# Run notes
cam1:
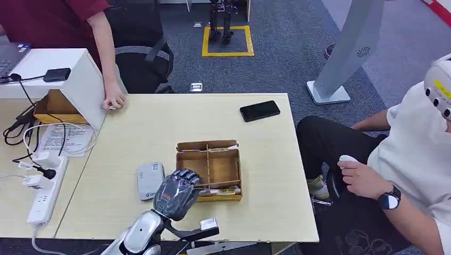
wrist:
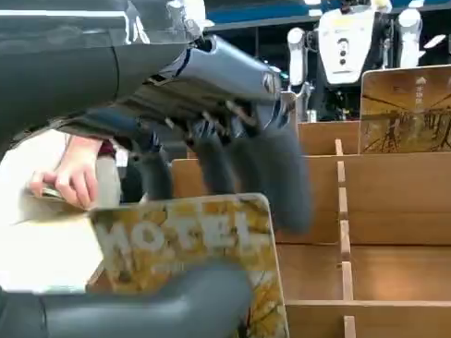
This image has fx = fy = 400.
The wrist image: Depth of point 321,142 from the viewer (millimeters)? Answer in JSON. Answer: {"result_mm": 235}
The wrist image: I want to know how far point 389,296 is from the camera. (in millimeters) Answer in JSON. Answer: {"result_mm": 177}
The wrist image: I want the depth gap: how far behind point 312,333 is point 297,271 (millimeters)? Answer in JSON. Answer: {"result_mm": 73}
